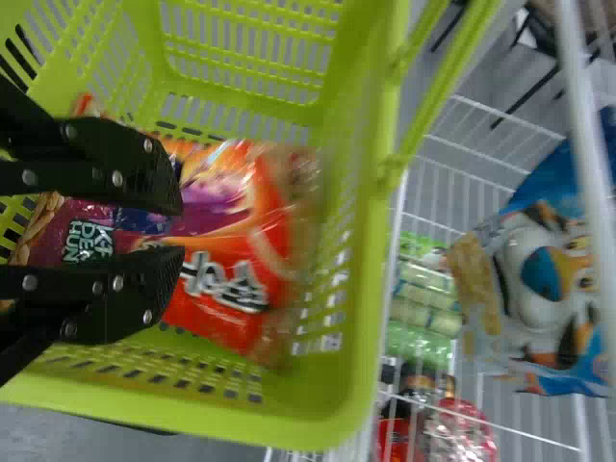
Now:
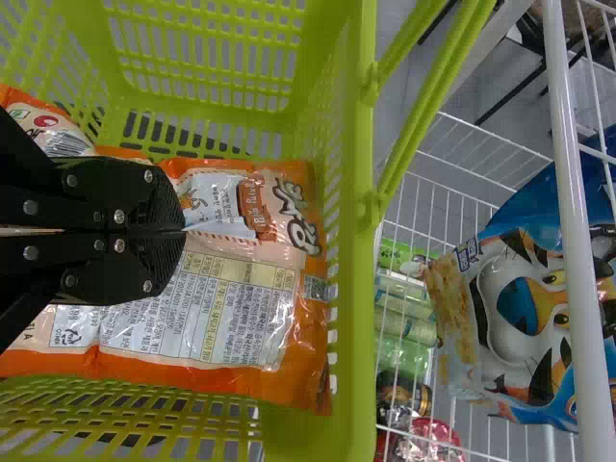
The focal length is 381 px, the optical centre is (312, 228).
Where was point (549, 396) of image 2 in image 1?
[575, 358]
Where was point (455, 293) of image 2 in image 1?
[477, 268]
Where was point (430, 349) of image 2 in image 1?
[454, 340]
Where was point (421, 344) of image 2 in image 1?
[444, 334]
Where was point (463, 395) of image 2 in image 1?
[490, 369]
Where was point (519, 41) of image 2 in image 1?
[533, 46]
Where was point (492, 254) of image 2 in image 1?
[513, 227]
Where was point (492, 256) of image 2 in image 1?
[513, 229]
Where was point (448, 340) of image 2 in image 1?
[471, 315]
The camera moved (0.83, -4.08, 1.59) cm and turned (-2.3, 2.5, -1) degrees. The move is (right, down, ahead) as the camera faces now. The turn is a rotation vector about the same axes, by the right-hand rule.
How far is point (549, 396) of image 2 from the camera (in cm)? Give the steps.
Same point in image 1: (575, 358)
Lens distortion: small
Corrected for the turn = (575, 358) rotated by (2.3, -2.5, 1) degrees = (546, 342)
Parallax in y = 342 - 396 = -54 px
Pixels from centre = 342 - 228 = 114 px
Depth = (focal length × move down - pixels from centre × move ahead) / parallax = (381 × (-4.08) - 114 × 1.59) / (-54) = (-1554.48 - 181.26) / (-54) = -1735.74 / (-54) = 32.1 cm
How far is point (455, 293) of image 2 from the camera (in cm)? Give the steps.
Same point in image 1: (477, 268)
Lens distortion: small
Corrected for the turn = (477, 268) rotated by (2.3, -2.5, 1) degrees = (457, 255)
Parallax in y = 255 - 293 = -38 px
Pixels from centre = 255 - 228 = 27 px
Depth = (focal length × move down - pixels from centre × move ahead) / parallax = (381 × (-4.08) - 27 × 1.59) / (-38) = (-1554.48 - 42.93) / (-38) = -1597.41 / (-38) = 42.0 cm
